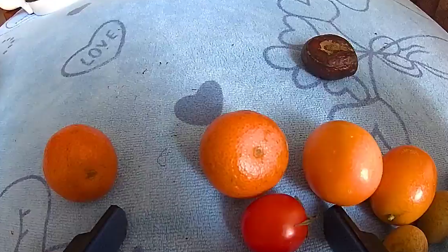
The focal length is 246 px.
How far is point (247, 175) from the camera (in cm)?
9.4
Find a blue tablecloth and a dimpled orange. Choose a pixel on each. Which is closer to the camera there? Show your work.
Blue tablecloth: pixel (186, 46), depth ≈ 18.4 cm
Dimpled orange: pixel (244, 154), depth ≈ 9.4 cm
Comparison: 9.4 < 18.4
Closer to the camera: dimpled orange
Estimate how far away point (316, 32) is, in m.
0.196
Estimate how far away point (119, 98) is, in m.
0.154
